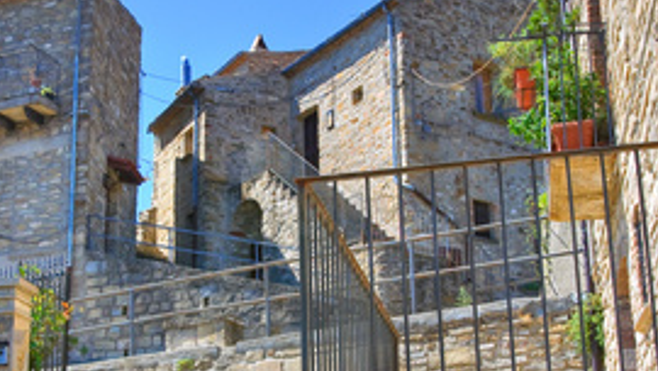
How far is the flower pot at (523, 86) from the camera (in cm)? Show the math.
Endpoints: (524, 66), (526, 111)
Actual span ≈ 40.2 cm
Apparent span = √((526 - 524)² + (111 - 66)²) = 45 px
Focal length ≈ 1040 px
Depth = focal length · actual span / apparent span = 1040 · 40.2 / 45 = 929.1 cm
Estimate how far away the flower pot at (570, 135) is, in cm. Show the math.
Endpoints: (550, 138), (595, 133)
Actual span ≈ 34.6 cm
Apparent span = √((595 - 550)² + (138 - 133)²) = 45 px
Depth = focal length · actual span / apparent span = 1040 · 34.6 / 45 = 799.6 cm
